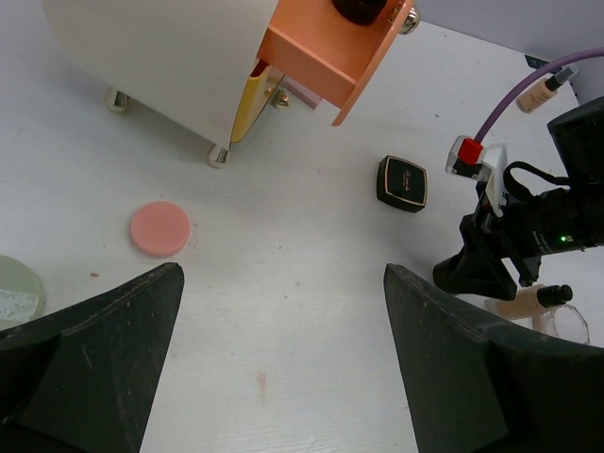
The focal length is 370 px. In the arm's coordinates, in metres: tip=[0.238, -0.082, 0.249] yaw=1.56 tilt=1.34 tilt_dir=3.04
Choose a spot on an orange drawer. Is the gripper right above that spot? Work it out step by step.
Orange drawer: pixel (332, 54)
Spot straight below the gripper: (201, 346)
Gap right in the image ≈ 0.054 m
Gap up in the image ≈ 0.206 m
Image right, in the arm's axes = (cos(yaw), sin(yaw)) = (cos(1.56), sin(1.56)) = (0.011, 1.000)
Image up, in the arm's axes = (-sin(yaw), cos(yaw)) = (-1.000, 0.011)
Move = gap right * image right + gap up * image up = 0.054 * (0.011, 1.000) + 0.206 * (-1.000, 0.011) = (-0.205, 0.056) m
New position = tip + move = (0.238, -0.082) + (-0.205, 0.056) = (0.033, -0.026) m
Length of the move = sqrt((-0.205)^2 + 0.056^2) = 0.213 m
Lined up (within 0.02 m)? 0.213 >= 0.02, so no
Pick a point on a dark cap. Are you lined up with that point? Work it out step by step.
Dark cap: pixel (550, 296)
Spot straight below the gripper: (201, 346)
Gap right in the image ≈ 0.363 m
Gap up in the image ≈ 0.061 m
Image right, in the arm's axes = (cos(yaw), sin(yaw)) = (cos(1.56), sin(1.56)) = (0.011, 1.000)
Image up, in the arm's axes = (-sin(yaw), cos(yaw)) = (-1.000, 0.011)
Move = gap right * image right + gap up * image up = 0.363 * (0.011, 1.000) + 0.061 * (-1.000, 0.011) = (-0.057, 0.364) m
New position = tip + move = (0.238, -0.082) + (-0.057, 0.364) = (0.181, 0.282) m
Length of the move = sqrt((-0.057)^2 + 0.364^2) = 0.368 m
Lined up (within 0.02 m)? 0.368 >= 0.02, so no
